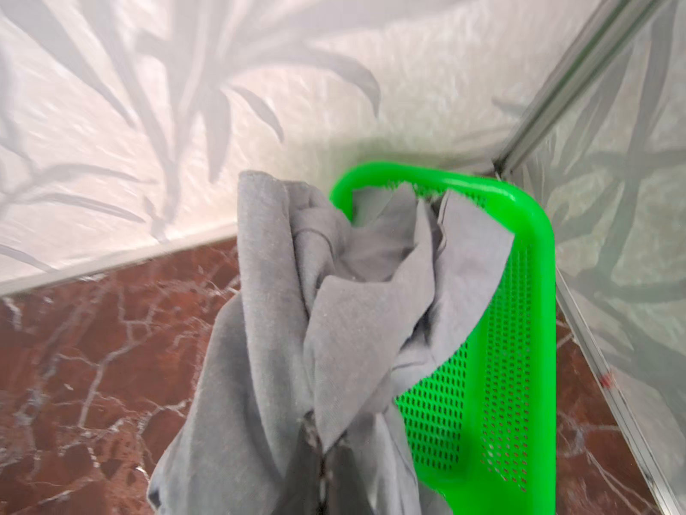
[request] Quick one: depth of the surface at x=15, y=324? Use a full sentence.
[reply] The surface at x=15, y=324 lies at roughly 41.6 centimeters from the camera.
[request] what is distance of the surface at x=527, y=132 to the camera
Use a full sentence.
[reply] The estimated depth of the surface at x=527, y=132 from the camera is 46.6 centimeters.
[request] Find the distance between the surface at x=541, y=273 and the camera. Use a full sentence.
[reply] From the viewpoint of this photo, the surface at x=541, y=273 is 35.7 centimeters away.
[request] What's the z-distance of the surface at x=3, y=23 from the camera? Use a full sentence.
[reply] The estimated depth of the surface at x=3, y=23 from the camera is 19.1 centimeters.
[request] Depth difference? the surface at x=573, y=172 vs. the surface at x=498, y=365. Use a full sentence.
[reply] Depth-wise, the surface at x=573, y=172 exceeds the surface at x=498, y=365 by 5.8 centimeters.
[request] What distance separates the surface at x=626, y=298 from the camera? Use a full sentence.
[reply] Measured from the camera, the surface at x=626, y=298 is 40.6 centimeters away.
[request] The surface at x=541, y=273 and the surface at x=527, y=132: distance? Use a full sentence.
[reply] Measured in 3D, the distance from the surface at x=541, y=273 to the surface at x=527, y=132 is 22.7 centimeters.
